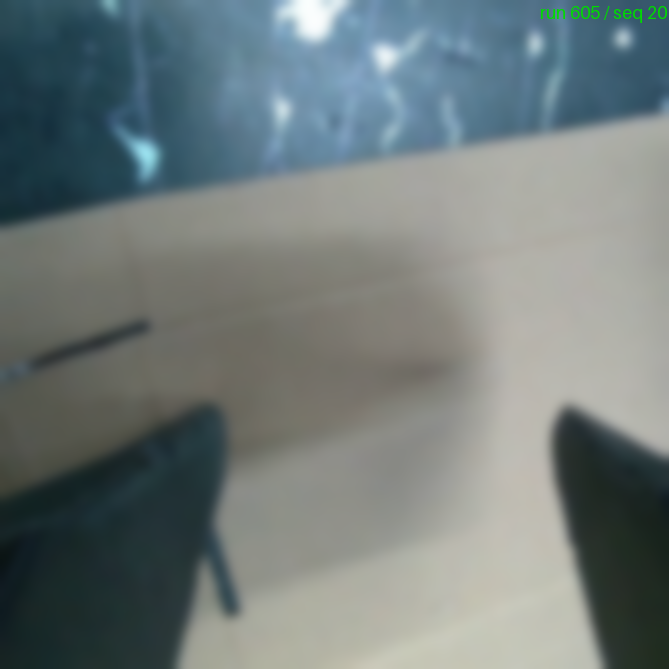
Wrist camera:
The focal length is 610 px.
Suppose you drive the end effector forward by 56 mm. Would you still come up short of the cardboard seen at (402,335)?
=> no
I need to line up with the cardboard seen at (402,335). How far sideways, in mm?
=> Close to 4 mm right.
